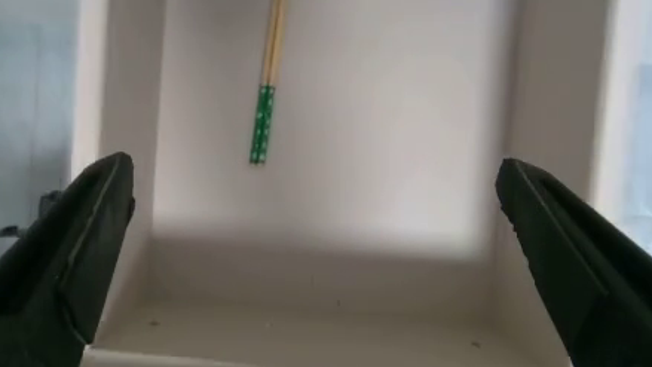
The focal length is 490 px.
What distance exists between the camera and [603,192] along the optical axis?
1.010 ft

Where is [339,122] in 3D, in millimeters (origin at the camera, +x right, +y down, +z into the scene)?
(10, -52, 414)

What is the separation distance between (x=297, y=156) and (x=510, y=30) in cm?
20.3

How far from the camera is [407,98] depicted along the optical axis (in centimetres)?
41.3

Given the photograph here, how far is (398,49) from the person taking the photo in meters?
0.408

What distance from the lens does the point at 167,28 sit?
15.90 inches

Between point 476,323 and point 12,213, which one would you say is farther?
point 12,213

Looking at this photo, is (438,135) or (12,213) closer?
(438,135)

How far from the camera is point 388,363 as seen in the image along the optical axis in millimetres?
329

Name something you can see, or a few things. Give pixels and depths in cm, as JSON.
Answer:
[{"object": "chopsticks", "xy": [272, 51], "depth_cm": 40.6}, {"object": "drawer", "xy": [300, 348], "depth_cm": 33.8}]

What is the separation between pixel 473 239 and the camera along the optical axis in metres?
0.428

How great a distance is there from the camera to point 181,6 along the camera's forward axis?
403 millimetres

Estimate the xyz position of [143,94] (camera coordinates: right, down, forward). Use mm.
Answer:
(-150, -73, 384)

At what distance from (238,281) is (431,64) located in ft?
0.816

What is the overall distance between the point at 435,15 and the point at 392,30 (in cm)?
3.7

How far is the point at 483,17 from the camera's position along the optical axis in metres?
0.407

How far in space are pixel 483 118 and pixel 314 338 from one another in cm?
22.7

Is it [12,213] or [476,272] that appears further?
[12,213]
